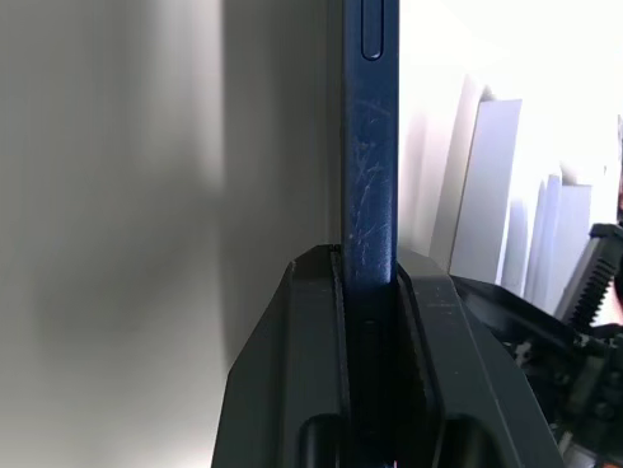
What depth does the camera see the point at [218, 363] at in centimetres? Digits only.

10.8

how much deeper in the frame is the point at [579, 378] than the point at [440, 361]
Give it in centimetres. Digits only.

9.7

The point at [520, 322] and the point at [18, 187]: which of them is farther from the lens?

point at [520, 322]

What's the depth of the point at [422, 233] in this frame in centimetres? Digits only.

19.3

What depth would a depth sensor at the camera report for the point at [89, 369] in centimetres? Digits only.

8.8

